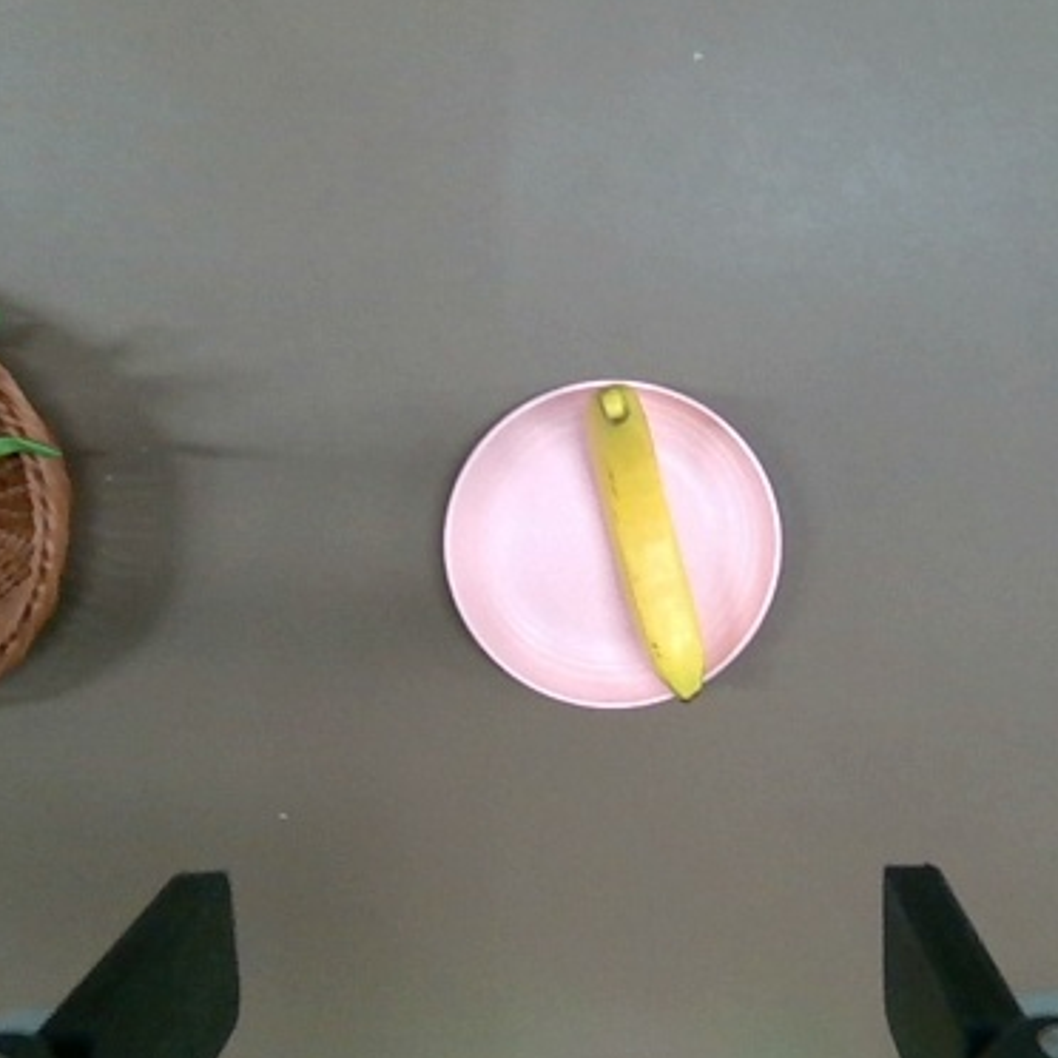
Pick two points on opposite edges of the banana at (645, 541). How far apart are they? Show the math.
Actual span ≈ 18.7 cm
Endpoints: (606, 389), (685, 697)
Span in the image = sqrt((685 - 606)^2 + (697 - 389)^2) = 318 px
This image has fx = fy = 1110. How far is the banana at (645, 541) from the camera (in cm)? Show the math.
Depth = focal length * actual span / span in the image = 1110 * 18.7 / 318 = 65.3 cm
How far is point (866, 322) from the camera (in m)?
0.649
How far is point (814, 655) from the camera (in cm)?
68.4
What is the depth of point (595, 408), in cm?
64.2
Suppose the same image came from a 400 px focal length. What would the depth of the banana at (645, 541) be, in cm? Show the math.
Depth = focal length * actual span / span in the image = 400 * 18.7 / 318 = 23.5 cm
